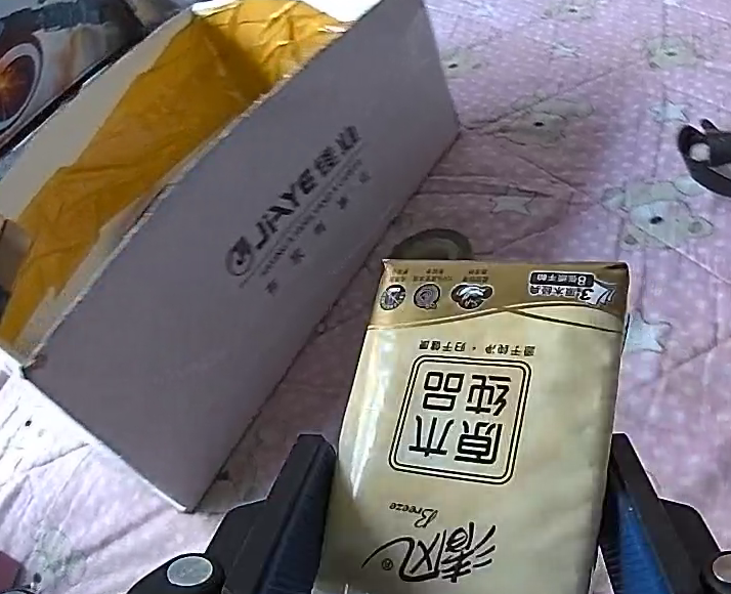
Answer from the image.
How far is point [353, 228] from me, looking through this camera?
Roughly 35.0 cm.
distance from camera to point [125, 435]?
Roughly 24.6 cm.
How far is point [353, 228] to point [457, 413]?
Roughly 25.0 cm.
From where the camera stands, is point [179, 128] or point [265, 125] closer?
Point [265, 125].
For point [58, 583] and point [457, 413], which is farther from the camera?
Point [58, 583].
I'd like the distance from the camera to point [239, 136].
Roughly 27.0 cm.
